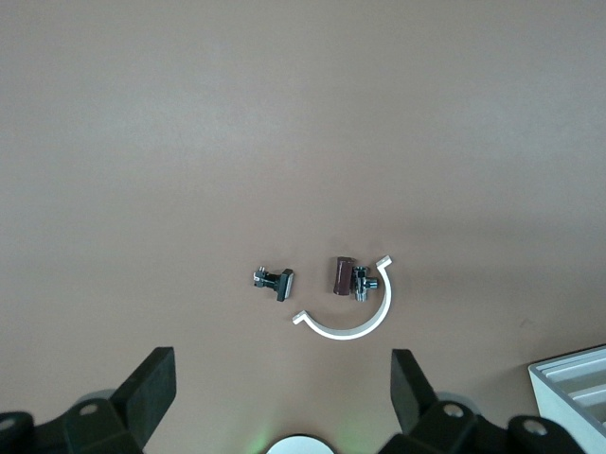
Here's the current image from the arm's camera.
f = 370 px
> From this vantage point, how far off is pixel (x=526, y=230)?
61.0 cm.
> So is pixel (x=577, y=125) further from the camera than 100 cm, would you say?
No.
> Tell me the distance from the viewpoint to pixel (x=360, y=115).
58.5 cm.
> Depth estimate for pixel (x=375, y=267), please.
62.9 cm.
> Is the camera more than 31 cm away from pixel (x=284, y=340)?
Yes.
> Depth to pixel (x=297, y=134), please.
59.4 cm.
